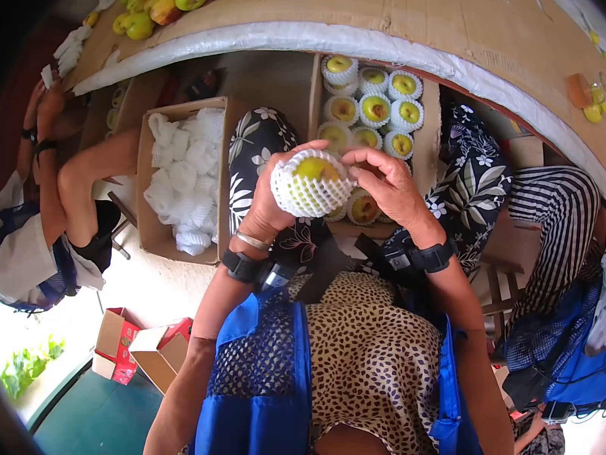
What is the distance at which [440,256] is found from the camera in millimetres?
250

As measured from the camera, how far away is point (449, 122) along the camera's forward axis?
395 mm

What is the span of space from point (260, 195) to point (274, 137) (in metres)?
0.15

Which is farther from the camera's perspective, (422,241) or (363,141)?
(363,141)

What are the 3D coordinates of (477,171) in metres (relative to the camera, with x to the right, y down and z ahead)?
(0.296, -0.101, 0.309)

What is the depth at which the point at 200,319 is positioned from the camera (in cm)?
28.7

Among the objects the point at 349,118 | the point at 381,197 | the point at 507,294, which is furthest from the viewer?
the point at 507,294

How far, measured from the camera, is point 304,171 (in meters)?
0.25

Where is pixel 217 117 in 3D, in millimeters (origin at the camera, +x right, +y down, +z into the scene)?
(-212, -265, 494)

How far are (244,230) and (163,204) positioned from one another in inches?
15.79

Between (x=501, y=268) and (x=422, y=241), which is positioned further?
(x=501, y=268)

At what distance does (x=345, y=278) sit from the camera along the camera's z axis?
1.058 feet

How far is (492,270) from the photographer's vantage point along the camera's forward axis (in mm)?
588

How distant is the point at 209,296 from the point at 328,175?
0.721 feet

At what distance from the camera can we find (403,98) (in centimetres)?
44.6

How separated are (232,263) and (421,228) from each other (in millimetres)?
238

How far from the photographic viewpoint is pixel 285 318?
22.0cm

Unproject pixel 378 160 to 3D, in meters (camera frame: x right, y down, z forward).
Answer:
(0.088, -0.080, 0.257)

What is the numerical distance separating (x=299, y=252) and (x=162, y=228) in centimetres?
46.5

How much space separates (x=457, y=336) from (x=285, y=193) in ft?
0.90

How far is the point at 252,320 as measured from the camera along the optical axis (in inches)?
8.85

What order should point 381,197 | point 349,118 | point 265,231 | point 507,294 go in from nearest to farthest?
point 381,197 → point 265,231 → point 349,118 → point 507,294

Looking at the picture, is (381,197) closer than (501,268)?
Yes
